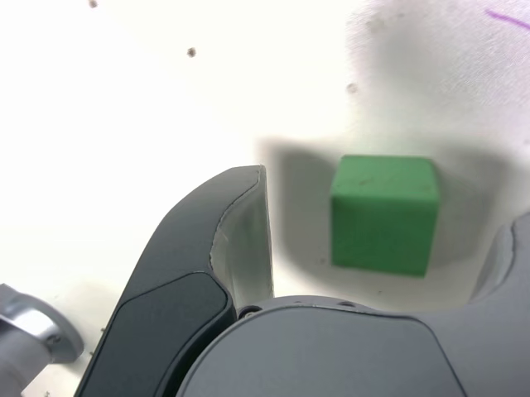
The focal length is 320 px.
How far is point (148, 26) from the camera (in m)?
0.16
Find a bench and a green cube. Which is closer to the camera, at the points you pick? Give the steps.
Bench: at (124, 98), depth ≈ 18.6 cm
Green cube: at (384, 213), depth ≈ 12.7 cm
Depths: 12.7 < 18.6
Closer to the camera: green cube
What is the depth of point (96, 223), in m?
0.25
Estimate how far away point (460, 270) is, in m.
0.17
